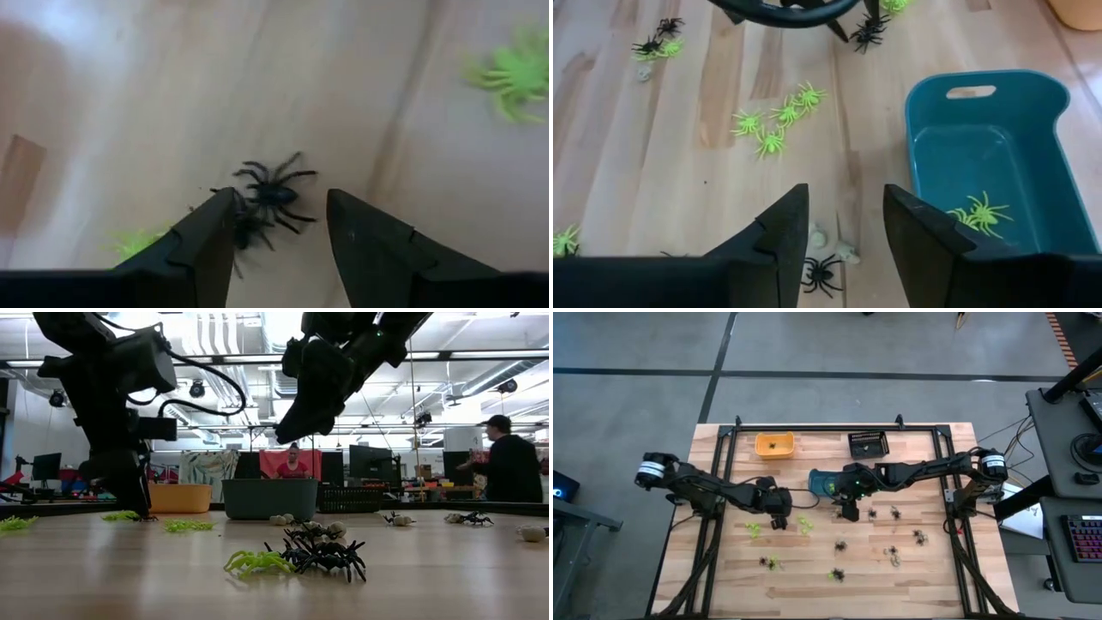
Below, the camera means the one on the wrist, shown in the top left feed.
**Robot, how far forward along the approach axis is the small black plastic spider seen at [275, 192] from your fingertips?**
1.3 centimetres

